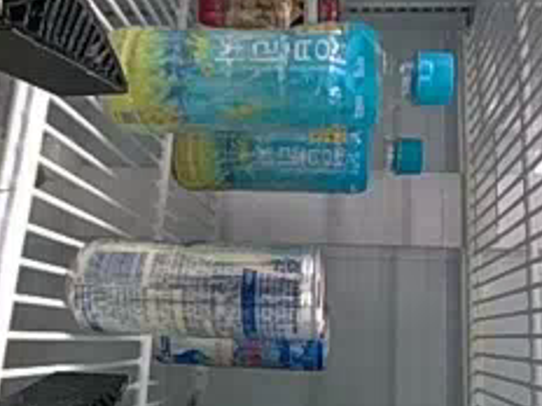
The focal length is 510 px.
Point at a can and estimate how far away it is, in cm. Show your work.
Position in the image: (160, 288)
Opposite edges: (66, 285), (323, 295)
Size in pixels = sqrt((323 - 66)^2 + (295 - 285)^2) = 257 px
Real size ≈ 13.4 cm
Depth = focal length * real size / size in pixels = 510 * 13.4 / 257 = 26.6 cm
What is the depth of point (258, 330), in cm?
26.1
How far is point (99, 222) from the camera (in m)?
0.299
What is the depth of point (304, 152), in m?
0.401
